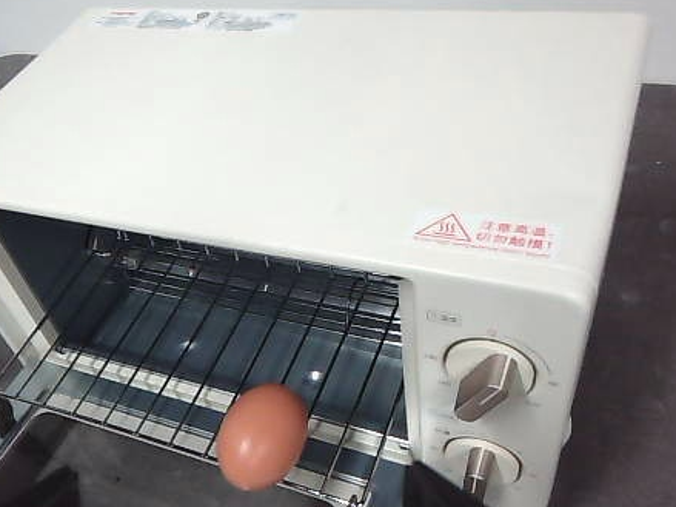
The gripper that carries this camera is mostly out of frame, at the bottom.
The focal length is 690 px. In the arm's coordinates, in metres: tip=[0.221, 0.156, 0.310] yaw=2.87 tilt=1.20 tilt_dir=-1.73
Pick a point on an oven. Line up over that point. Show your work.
Oven: at (351, 137)
Spot straight below the gripper: below the image
Error right in the image ≈ 0.035 m
Error up in the image ≈ 0.234 m
Image right, in the arm's axes = (cos(yaw), sin(yaw)) = (cos(2.87), sin(2.87)) = (-0.963, 0.268)
Image up, in the arm's axes = (-sin(yaw), cos(yaw)) = (-0.268, -0.963)
Move = error right × image right + error up × image up = 0.035 × (-0.963, 0.268) + 0.234 × (-0.268, -0.963) = (-0.096, -0.216) m
Goal = tip + move = (0.221, 0.156) + (-0.096, -0.216) = (0.125, -0.060) m
Length of the move = √((-0.096)² + (-0.216)²) = 0.236 m
Lined up already (within 0.02 m)? 0.236 ≥ 0.02, so no
